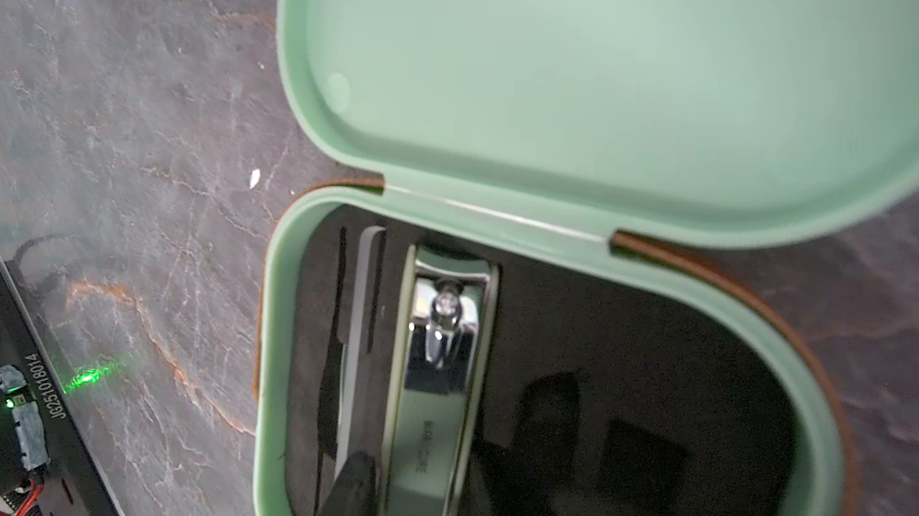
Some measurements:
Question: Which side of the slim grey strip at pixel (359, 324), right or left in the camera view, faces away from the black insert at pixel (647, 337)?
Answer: left

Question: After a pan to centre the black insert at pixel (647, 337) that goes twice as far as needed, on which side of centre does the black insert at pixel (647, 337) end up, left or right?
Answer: left

